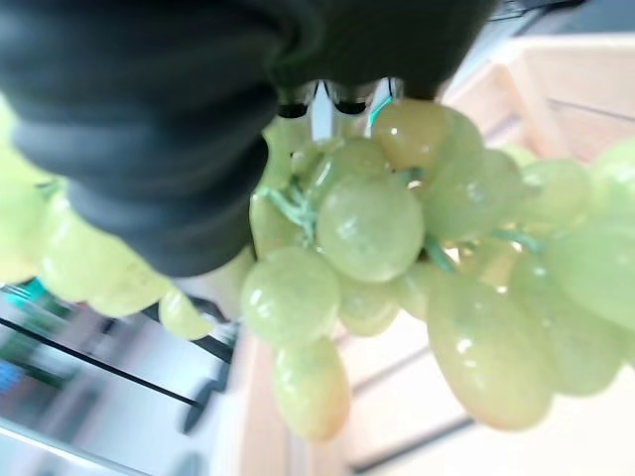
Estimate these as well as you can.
In camera coordinates, point <611, 175> has a depth of 86 mm.
In camera coordinates, point <478, 29> has a depth of 69 mm.
In camera coordinates, point <445, 251> has a depth of 92 mm.
In camera coordinates, point <488, 194> has a depth of 80 mm.
In camera coordinates, point <520, 261> has a depth of 87 mm.
In camera coordinates, point <346, 109> has a depth of 121 mm.
